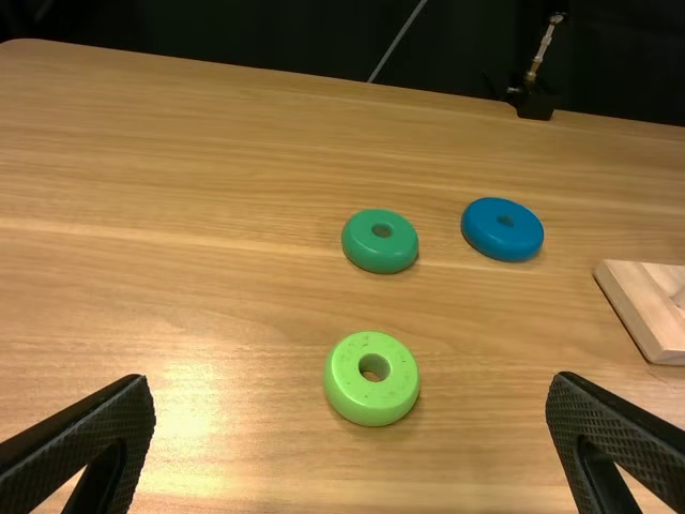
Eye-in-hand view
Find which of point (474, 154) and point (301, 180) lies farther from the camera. The farther one is point (474, 154).
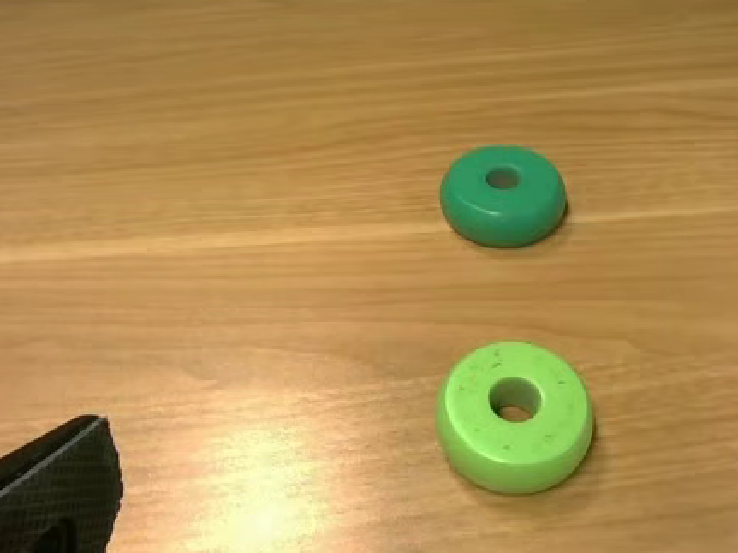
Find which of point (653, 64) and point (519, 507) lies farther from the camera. The farther one is point (653, 64).
